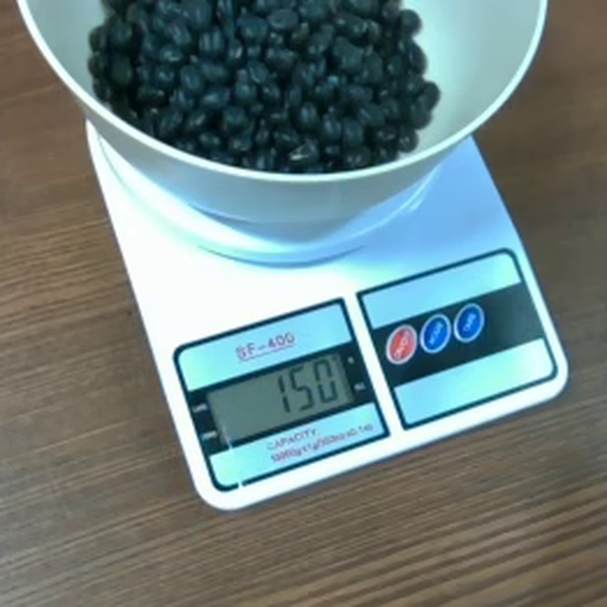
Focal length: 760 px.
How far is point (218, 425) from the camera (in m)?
0.273
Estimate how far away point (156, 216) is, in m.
0.283
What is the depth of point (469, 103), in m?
0.261
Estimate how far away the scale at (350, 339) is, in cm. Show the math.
Actual size ≈ 15.0 cm
Edge pixels: (146, 323), (502, 205)
Size in pixels = √((502 - 146)² + (323 - 205)²) = 375 px
Distance = focal length × actual size / size in pixels = 760 × 15.0 / 375 = 30.4 cm
